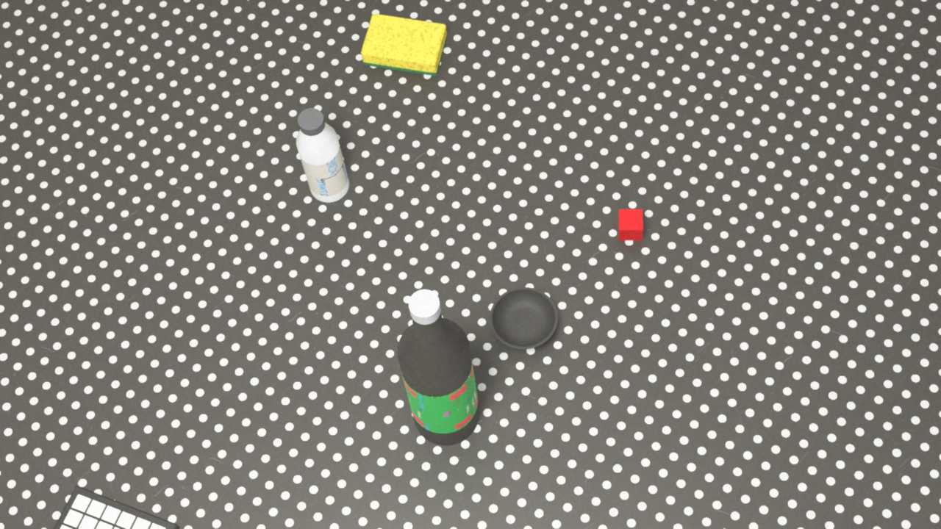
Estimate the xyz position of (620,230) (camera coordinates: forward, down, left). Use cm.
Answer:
(183.0, -4.1, -17.9)

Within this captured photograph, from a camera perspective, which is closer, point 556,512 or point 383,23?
point 556,512

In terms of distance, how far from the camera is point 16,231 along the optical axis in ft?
6.266

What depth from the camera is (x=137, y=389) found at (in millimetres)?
1805

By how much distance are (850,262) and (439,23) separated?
59.8 cm

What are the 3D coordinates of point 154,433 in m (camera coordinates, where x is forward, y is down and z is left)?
(1.779, 0.196, 0.365)

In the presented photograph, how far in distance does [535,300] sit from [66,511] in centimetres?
58.6

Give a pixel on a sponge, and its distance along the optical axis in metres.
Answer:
[404, 44], 1.967 metres

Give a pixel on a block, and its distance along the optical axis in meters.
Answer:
(630, 225), 1.832 meters

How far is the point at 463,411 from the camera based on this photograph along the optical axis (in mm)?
1681

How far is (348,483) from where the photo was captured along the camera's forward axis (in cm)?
173.9

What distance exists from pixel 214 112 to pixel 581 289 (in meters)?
0.532

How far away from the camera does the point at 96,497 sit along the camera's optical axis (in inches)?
68.27

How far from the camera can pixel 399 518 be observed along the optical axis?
5.632 ft

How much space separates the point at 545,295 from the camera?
1806 mm

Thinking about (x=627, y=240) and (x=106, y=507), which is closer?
(x=106, y=507)

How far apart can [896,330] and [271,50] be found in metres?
0.862

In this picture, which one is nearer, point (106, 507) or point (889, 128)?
point (106, 507)

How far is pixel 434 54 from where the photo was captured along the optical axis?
6.420 feet
